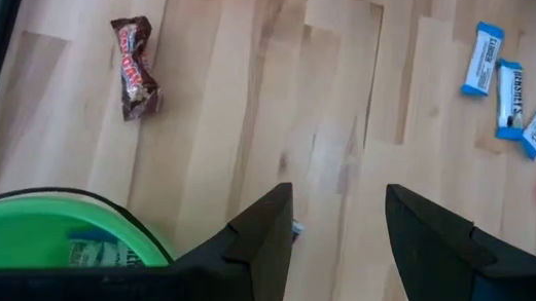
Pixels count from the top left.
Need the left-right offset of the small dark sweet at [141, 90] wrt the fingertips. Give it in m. left 0.167 metres
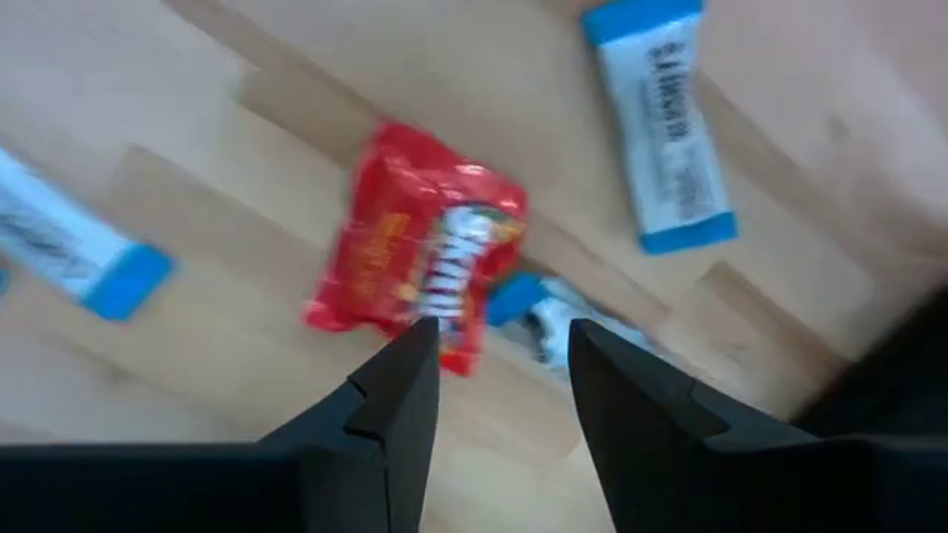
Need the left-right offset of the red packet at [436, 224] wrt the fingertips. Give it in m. left 0.023 metres
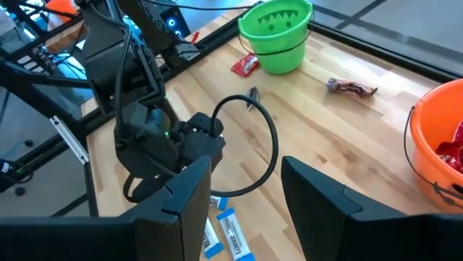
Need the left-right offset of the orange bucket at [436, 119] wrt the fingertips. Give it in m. right 0.276 metres
